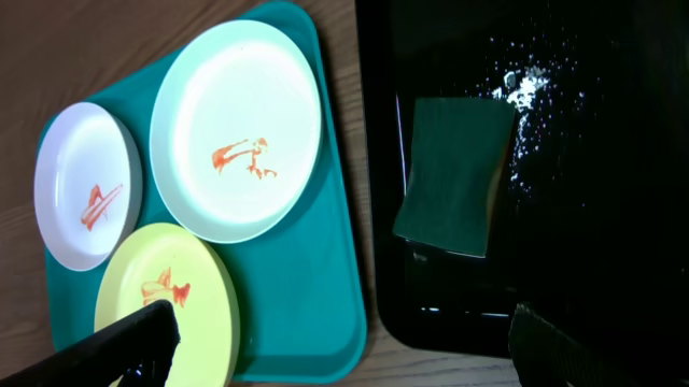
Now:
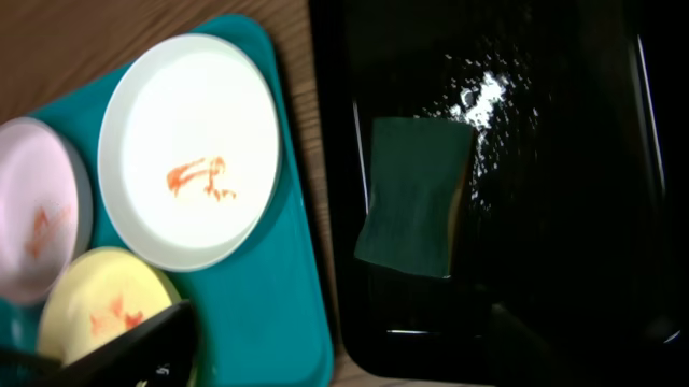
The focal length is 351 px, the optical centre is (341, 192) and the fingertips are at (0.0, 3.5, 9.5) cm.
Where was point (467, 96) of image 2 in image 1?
[510, 77]
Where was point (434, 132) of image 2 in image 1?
[476, 112]
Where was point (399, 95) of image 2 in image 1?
[441, 76]
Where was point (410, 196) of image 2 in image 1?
[450, 174]
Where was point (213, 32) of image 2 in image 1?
[260, 18]
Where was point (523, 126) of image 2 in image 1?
[568, 108]
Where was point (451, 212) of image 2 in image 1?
[490, 192]
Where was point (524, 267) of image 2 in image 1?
[563, 250]
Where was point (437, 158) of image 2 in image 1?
[478, 137]
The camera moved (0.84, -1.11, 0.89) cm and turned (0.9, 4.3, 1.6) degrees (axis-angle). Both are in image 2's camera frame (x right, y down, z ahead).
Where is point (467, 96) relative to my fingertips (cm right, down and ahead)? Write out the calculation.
Same point in image 1: (510, 77)
Lens distortion: small
Without the rotation = (510, 77) rotated by (-0.9, -4.3, -1.6) degrees = (475, 82)
Disparity in y = 82 - 96 = -14 px
Pixels from centre = 82 - 192 = -110 px
Depth = (focal length · move down - pixels from centre · move ahead) / disparity = (351 · (-1.11) - (-110) · 0.89) / (-14) = (-389.61 - (-97.9)) / (-14) = -291.71 / (-14) = 20.8 cm
Right of the camera = (x - centre x) · depth / focal length = (467 - 341) · 20.8 / 351 = 7.5 cm
Down from the camera = (y - centre y) · depth / focal length = (96 - 192) · 20.8 / 351 = -5.7 cm
From the fingertips = (right, down, depth) - fingertips = (7.5, -5.7, 20.8) - (0.0, 3.5, 9.5) = (7.5, -9.2, 11.3) cm
If I closed now, would that point be between the fingertips? no
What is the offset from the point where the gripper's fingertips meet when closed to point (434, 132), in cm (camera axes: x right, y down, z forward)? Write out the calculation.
Same point in image 1: (476, 112)
Lens distortion: small
Without the rotation = (476, 112) rotated by (-0.9, -4.3, -1.6) degrees = (444, 116)
Disparity in y = 116 - 132 = -16 px
Pixels from centre = 116 - 192 = -76 px
Depth = (focal length · move down - pixels from centre · move ahead) / disparity = (351 · (-1.11) - (-76) · 0.89) / (-16) = (-389.61 - (-67.64)) / (-16) = -321.97 / (-16) = 20.1 cm
Right of the camera = (x - centre x) · depth / focal length = (434 - 341) · 20.1 / 351 = 5.3 cm
Down from the camera = (y - centre y) · depth / focal length = (132 - 192) · 20.1 / 351 = -3.4 cm
From the fingertips = (right, down, depth) - fingertips = (5.3, -3.4, 20.1) - (0.0, 3.5, 9.5) = (5.3, -6.9, 10.6) cm
If I closed now, would that point be between the fingertips? no
